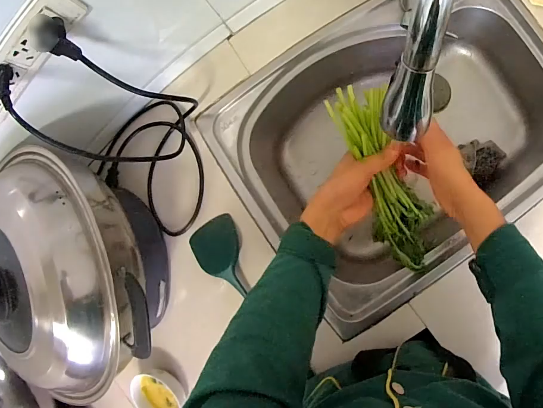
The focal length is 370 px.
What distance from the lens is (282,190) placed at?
2.308 feet

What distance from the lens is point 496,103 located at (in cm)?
60.2

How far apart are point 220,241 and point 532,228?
0.488 metres

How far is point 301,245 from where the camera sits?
0.379 meters

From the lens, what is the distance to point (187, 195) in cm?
58.0

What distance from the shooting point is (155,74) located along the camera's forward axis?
544 millimetres

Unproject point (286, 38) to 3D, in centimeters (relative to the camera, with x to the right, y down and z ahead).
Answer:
(1.1, -25.8, 54.1)

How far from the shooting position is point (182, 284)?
65.2 centimetres

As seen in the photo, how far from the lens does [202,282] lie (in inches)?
27.39

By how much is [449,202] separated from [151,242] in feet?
1.499

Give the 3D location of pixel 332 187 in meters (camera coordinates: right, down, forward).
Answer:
(0.067, -0.018, 0.399)

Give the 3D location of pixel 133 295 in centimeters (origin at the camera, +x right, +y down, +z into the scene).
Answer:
(-15.6, 9.6, 37.3)

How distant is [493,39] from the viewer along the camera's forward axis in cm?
51.5

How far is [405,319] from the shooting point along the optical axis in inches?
20.10
